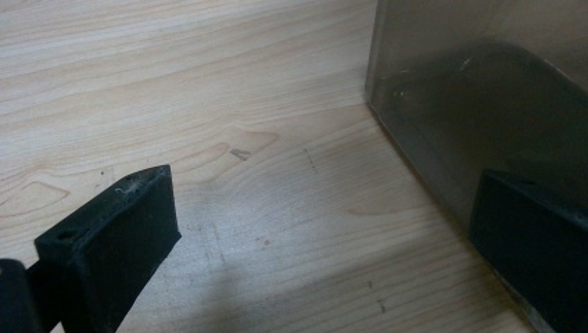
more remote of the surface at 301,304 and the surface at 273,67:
surface at 273,67
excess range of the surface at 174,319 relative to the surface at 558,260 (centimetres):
4.8
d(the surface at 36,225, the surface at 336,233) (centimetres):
12.8
